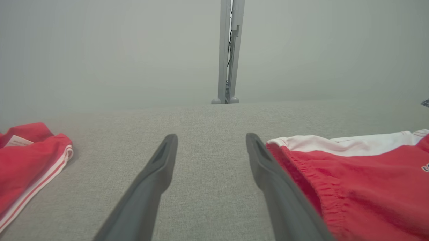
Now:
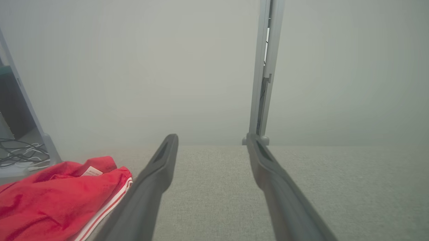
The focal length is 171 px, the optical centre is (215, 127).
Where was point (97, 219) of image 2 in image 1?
[28, 196]
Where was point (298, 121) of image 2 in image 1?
[267, 80]
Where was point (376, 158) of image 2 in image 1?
[341, 109]
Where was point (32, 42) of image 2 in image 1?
out of view
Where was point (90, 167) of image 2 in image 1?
[14, 136]
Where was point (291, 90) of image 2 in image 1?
[260, 45]
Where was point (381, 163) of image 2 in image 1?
[345, 113]
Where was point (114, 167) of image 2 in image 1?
[49, 135]
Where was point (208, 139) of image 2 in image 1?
[174, 104]
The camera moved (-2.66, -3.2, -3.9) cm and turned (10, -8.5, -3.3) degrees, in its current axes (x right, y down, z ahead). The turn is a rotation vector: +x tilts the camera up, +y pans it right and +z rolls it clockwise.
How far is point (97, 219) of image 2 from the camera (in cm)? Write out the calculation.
Same point in image 1: (28, 196)
Lens distortion: too large to triangulate
Depth ≈ 24.9 cm
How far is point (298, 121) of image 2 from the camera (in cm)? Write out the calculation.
Same point in image 1: (267, 80)
Lens distortion: small
Corrected for the turn = (267, 80) rotated by (-10, 8.5, 3.3) degrees = (296, 113)
Shift in y = 113 − 121 = -8 px, too small to triangulate
Depth ≈ 70.8 cm
